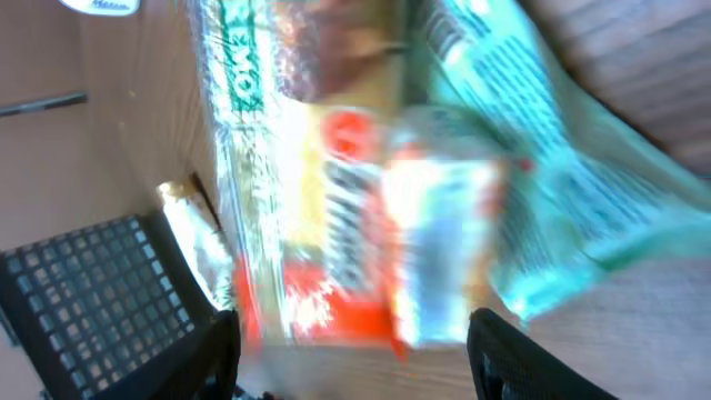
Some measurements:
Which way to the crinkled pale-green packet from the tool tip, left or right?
right

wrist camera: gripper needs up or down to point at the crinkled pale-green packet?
up

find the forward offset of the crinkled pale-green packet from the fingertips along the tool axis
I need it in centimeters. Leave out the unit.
2.1

